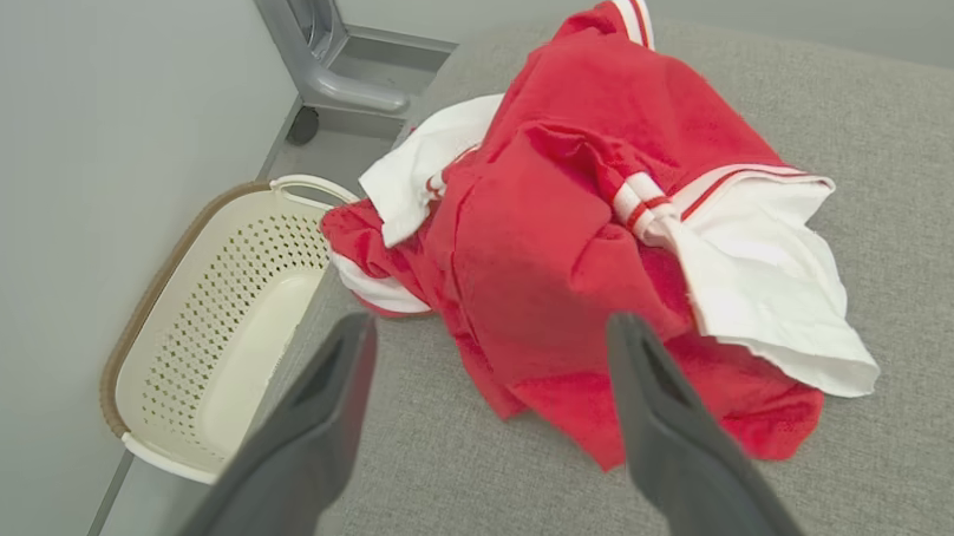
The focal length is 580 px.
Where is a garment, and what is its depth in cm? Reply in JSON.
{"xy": [576, 213], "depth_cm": 18.3}
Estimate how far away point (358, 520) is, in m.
0.278
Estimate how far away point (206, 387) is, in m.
0.640
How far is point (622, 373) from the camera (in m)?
0.092
